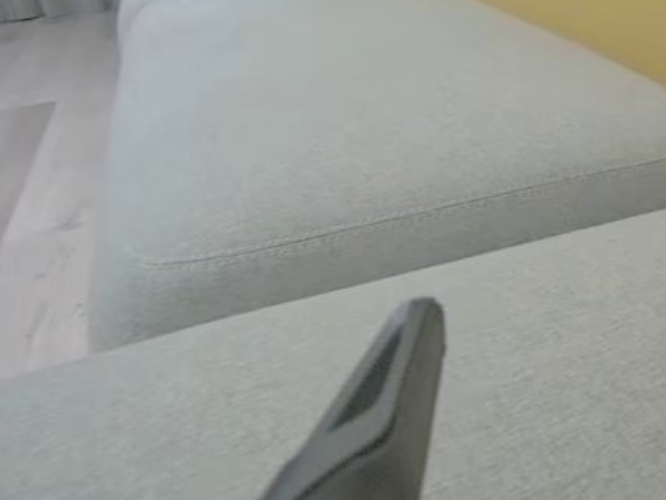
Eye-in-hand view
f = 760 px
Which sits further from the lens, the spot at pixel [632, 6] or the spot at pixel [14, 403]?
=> the spot at pixel [632, 6]
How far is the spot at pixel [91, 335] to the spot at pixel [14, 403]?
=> about 255 millimeters
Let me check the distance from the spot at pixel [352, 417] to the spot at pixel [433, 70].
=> about 720 millimeters
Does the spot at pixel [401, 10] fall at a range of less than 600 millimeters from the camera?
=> no
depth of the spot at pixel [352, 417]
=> about 89 millimeters
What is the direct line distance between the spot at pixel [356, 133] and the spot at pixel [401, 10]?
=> about 523 millimeters
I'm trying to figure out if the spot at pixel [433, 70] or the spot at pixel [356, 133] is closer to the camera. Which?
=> the spot at pixel [356, 133]
